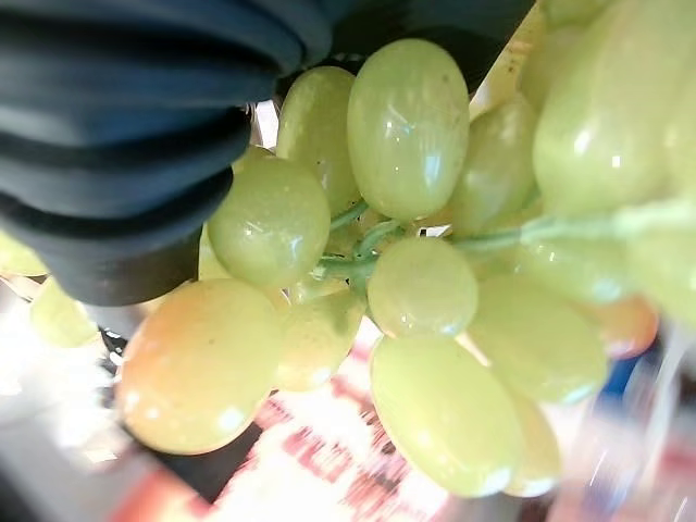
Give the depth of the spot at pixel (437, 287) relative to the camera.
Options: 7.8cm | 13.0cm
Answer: 7.8cm
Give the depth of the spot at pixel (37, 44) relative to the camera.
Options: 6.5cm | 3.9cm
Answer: 3.9cm
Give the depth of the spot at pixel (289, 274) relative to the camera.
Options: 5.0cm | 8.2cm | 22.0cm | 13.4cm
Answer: 8.2cm
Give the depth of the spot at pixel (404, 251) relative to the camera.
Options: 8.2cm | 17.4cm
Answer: 8.2cm
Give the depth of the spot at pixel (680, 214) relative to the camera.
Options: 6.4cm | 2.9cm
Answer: 6.4cm
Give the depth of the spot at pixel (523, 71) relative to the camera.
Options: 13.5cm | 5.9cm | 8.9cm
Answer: 8.9cm
